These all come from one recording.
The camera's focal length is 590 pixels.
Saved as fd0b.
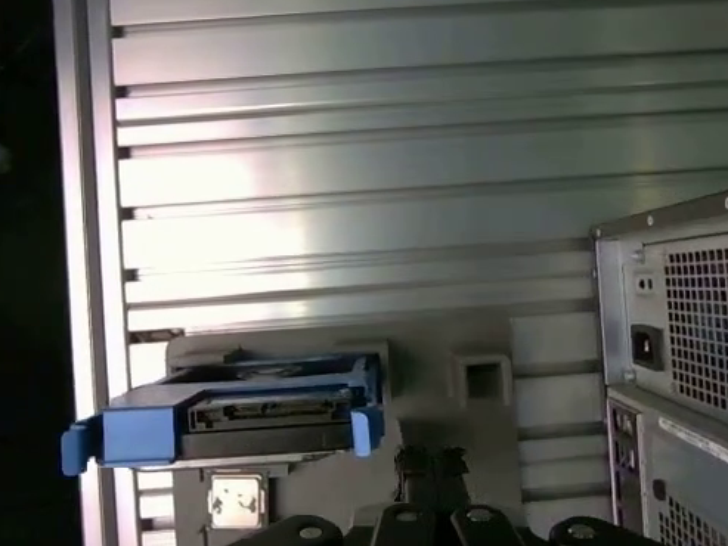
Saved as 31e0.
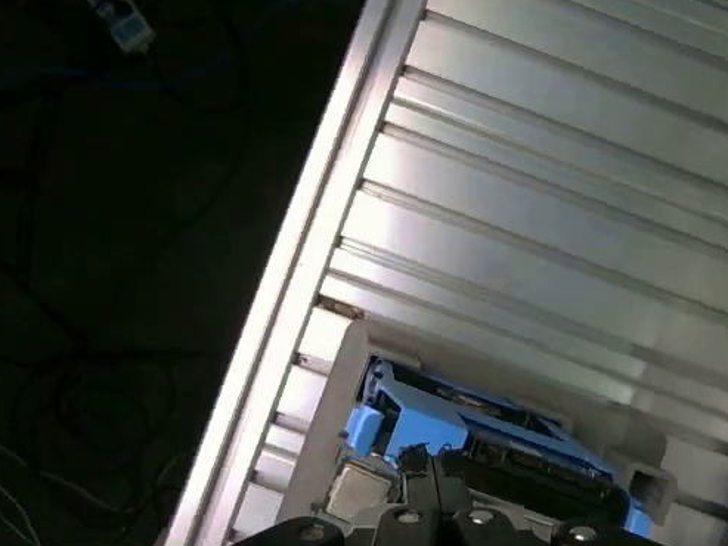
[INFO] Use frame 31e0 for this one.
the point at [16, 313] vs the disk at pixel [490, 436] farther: the point at [16, 313]
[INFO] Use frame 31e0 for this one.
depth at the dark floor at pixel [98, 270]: 120.0 centimeters
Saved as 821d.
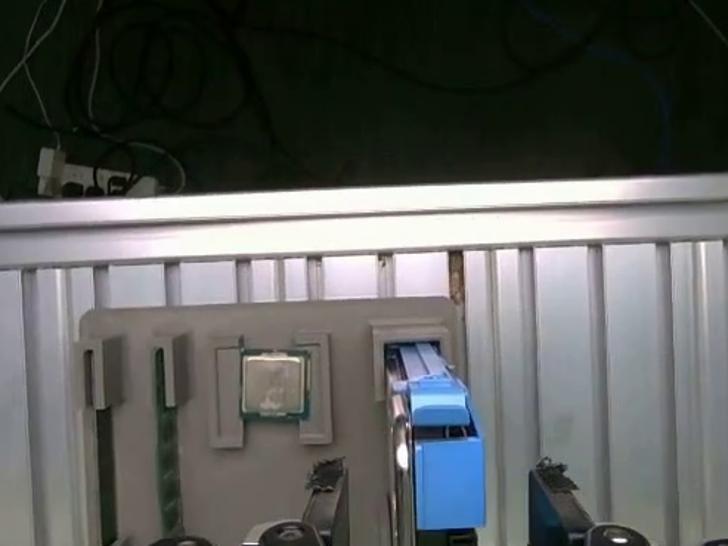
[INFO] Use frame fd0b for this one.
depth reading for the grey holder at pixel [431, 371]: 36.6 centimeters
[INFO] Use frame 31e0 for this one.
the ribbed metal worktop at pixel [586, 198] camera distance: 37.1 centimeters
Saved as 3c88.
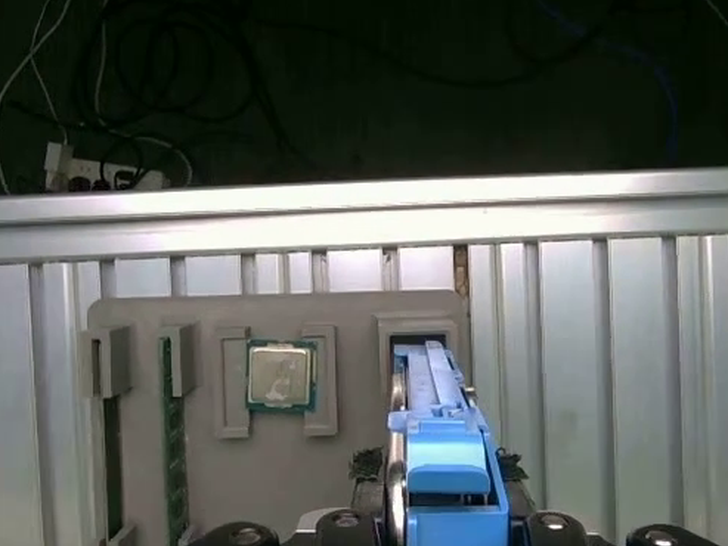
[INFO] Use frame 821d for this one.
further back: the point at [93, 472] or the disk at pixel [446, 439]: the point at [93, 472]
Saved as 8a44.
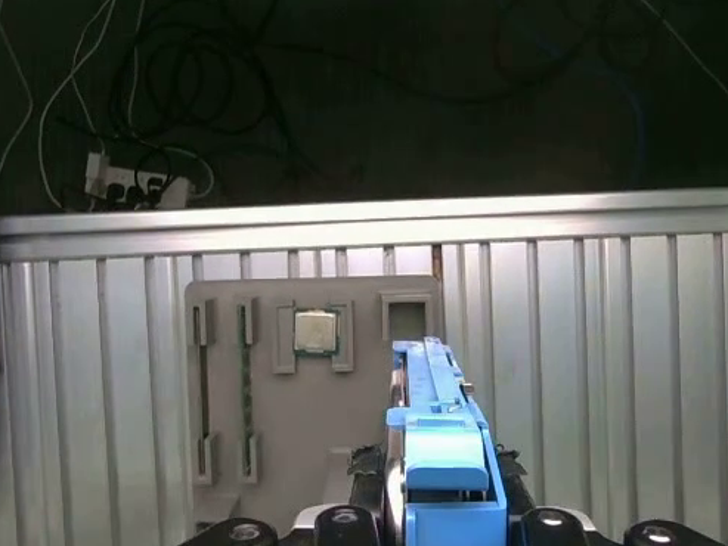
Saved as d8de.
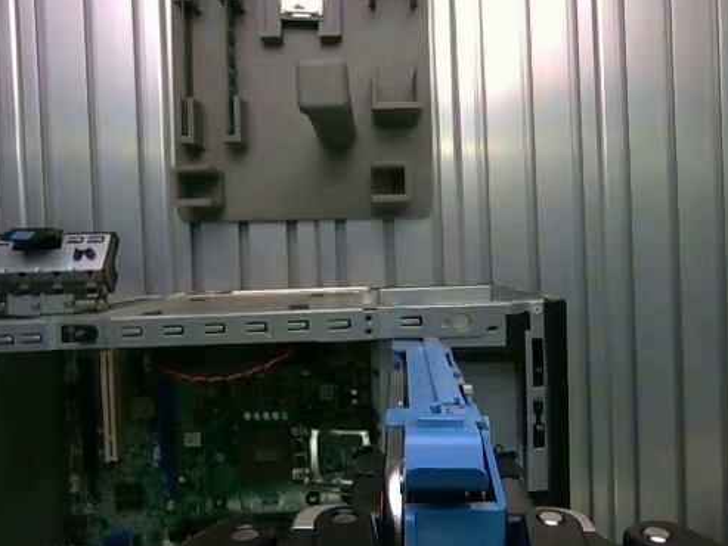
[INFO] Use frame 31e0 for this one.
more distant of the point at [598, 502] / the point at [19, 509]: the point at [19, 509]
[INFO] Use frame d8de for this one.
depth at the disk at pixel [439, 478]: 11.8 centimeters
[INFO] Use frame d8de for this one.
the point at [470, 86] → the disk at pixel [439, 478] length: 41.1 centimeters
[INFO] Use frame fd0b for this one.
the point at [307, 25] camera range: 37.7 centimeters
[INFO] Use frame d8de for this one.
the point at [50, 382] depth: 45.8 centimeters
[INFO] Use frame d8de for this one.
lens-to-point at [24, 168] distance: 48.8 centimeters
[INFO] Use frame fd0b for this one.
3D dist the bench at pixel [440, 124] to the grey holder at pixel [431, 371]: 15.8 centimeters
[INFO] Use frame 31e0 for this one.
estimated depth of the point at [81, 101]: 119.9 centimeters
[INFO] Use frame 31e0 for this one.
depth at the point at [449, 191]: 37.3 centimeters
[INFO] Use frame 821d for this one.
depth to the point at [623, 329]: 32.5 centimeters
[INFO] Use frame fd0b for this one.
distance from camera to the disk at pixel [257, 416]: 22.2 centimeters
